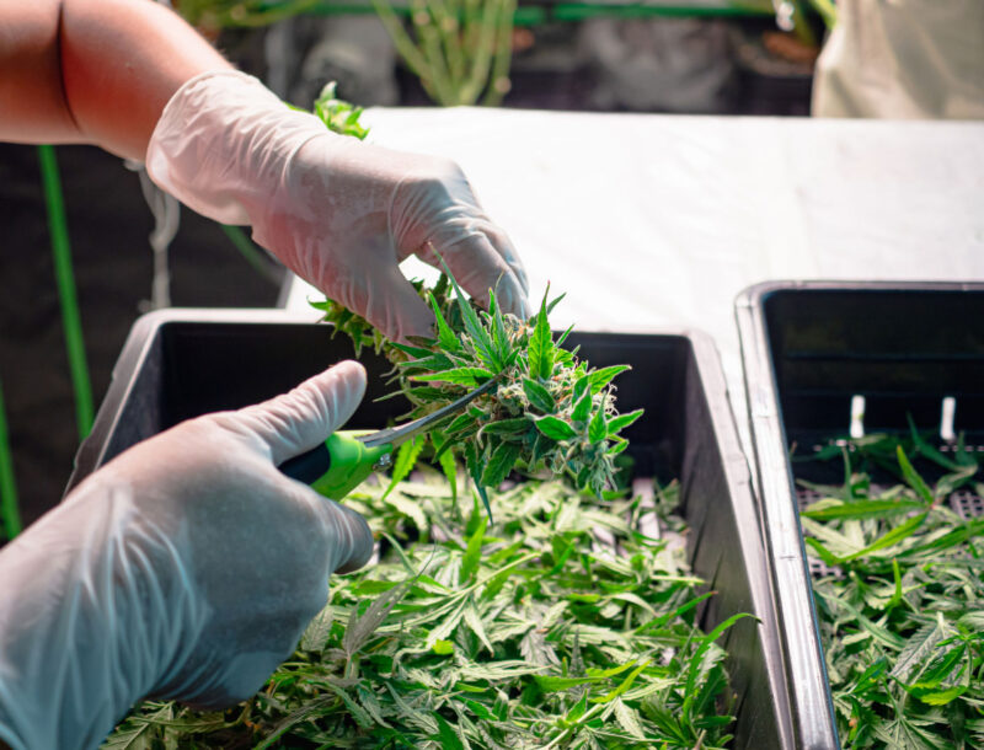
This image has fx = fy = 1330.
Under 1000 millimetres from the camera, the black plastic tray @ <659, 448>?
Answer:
yep
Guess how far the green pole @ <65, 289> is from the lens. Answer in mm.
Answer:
The camera is 1206 millimetres from the green pole @ <65, 289>.
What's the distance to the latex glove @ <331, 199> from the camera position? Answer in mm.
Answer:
695 millimetres, roughly.
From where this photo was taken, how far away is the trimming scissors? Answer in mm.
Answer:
It's about 611 millimetres away.
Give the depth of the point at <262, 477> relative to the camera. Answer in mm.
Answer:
Looks like 572 millimetres.
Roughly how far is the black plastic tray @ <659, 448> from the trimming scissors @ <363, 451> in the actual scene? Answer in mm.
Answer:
The distance is about 270 millimetres.
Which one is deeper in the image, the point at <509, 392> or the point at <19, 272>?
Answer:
Farther: the point at <19, 272>
